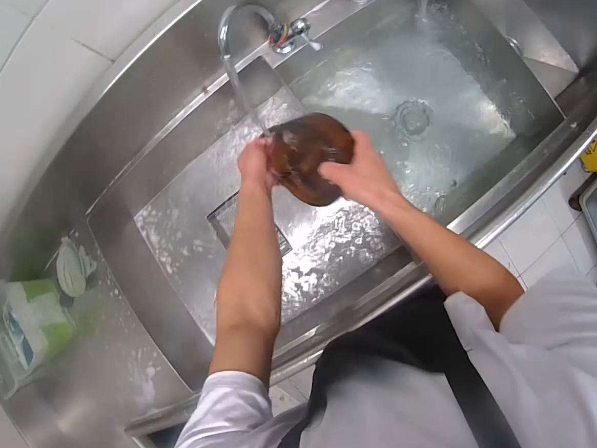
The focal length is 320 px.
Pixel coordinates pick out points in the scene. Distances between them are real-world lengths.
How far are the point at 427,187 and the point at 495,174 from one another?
176 millimetres

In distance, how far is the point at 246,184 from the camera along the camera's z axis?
1.701ft

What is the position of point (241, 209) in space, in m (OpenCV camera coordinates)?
(-0.089, -0.022, 0.489)

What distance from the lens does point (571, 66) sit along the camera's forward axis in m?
0.693

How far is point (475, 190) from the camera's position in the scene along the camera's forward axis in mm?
616

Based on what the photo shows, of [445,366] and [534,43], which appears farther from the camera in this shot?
[534,43]

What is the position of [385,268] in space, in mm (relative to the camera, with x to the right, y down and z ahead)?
(206, 108, 739)

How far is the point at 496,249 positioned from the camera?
125.1cm

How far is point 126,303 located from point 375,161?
668 mm

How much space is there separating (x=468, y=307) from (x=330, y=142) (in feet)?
0.961

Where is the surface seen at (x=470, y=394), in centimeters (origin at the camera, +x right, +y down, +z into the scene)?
(12.0, 12.9, 18.2)

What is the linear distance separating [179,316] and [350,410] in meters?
0.734

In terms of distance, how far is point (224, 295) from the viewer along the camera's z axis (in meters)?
0.398

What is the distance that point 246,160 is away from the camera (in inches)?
22.01

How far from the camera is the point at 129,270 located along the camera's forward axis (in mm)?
865

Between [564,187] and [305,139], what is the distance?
144.3 centimetres

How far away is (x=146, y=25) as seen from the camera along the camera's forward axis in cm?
40.2

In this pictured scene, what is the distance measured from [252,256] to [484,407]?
332 mm

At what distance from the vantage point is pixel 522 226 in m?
1.196
